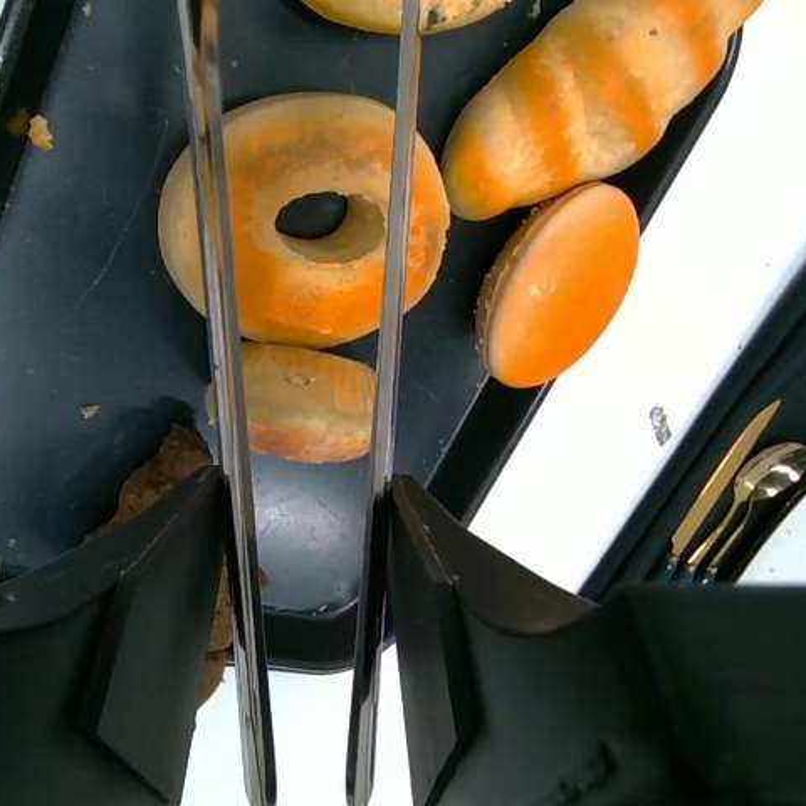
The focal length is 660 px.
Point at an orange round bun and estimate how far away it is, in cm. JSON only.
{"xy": [558, 281], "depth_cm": 24.4}
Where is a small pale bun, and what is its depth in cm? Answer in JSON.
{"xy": [308, 398], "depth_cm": 20.6}
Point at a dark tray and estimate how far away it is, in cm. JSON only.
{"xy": [47, 311], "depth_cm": 22.0}
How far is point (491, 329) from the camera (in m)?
0.252
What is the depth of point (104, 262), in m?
0.220
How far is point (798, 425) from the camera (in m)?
0.396
